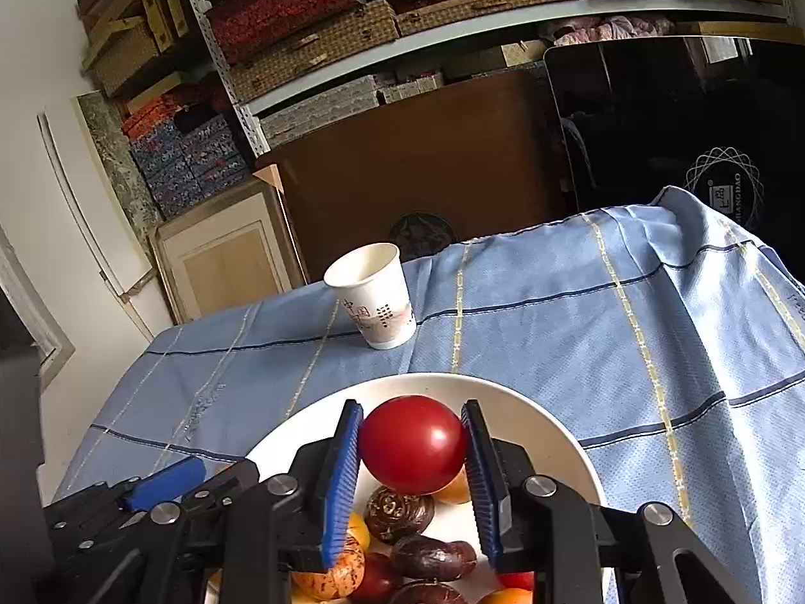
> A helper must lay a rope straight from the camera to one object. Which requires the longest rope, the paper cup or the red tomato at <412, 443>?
the paper cup
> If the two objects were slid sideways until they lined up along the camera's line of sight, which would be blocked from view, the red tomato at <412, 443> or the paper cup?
the paper cup
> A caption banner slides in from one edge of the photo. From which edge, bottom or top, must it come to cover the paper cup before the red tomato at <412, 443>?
top
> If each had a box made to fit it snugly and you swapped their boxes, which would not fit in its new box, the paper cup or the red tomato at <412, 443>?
the paper cup
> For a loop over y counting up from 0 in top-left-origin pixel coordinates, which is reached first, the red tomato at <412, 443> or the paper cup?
the paper cup
